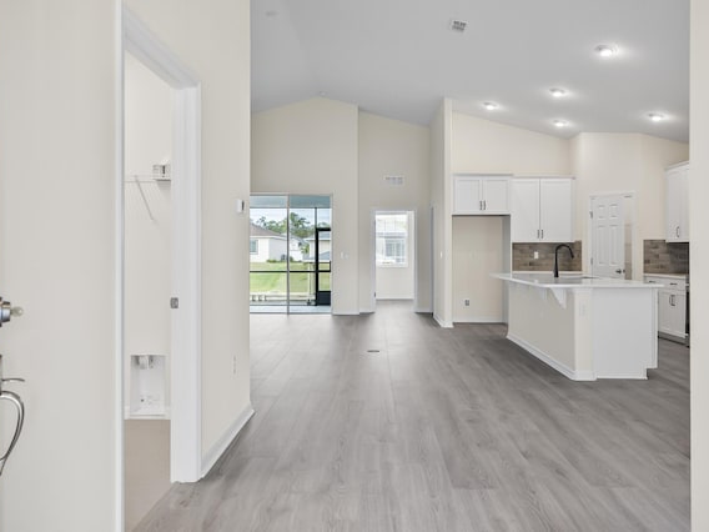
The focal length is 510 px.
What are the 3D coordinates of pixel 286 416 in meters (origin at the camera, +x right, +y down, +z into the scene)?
(-0.50, 1.11, 3.75)

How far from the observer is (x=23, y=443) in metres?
1.31

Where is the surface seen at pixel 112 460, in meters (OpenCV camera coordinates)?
(-0.84, 0.68, 1.79)

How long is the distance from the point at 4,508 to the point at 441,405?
320cm

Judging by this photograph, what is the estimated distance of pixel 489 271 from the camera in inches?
354

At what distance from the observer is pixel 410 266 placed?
42.2 feet

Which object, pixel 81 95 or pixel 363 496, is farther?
pixel 363 496

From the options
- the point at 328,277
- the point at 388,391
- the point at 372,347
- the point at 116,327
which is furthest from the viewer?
the point at 328,277

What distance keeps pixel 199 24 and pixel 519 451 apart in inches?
121

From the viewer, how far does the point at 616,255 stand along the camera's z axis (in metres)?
7.54

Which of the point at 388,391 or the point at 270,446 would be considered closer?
the point at 270,446

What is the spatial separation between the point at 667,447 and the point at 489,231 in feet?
20.2

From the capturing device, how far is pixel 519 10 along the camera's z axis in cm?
482

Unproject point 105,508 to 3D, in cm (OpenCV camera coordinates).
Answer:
(-84, 82, 174)

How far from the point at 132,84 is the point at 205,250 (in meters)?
1.63

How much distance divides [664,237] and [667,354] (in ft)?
7.50

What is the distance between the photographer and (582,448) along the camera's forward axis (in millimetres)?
3040

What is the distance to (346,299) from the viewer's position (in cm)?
1006

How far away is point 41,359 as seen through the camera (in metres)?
1.41

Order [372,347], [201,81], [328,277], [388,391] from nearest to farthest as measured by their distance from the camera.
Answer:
[201,81] → [388,391] → [372,347] → [328,277]

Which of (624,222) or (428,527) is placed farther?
(624,222)

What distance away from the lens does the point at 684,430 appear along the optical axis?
11.0ft

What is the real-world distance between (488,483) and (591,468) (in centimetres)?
63
